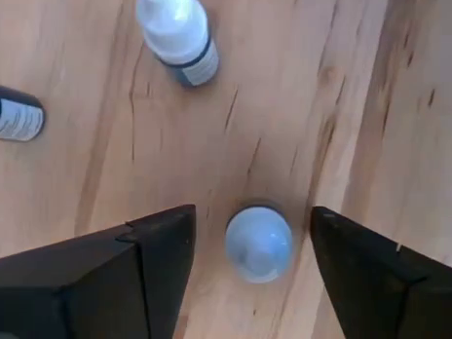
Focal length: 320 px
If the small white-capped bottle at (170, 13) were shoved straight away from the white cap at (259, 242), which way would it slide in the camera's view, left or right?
Left.

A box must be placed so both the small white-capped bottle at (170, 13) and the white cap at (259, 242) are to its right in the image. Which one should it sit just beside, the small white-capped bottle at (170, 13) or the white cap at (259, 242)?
The small white-capped bottle.

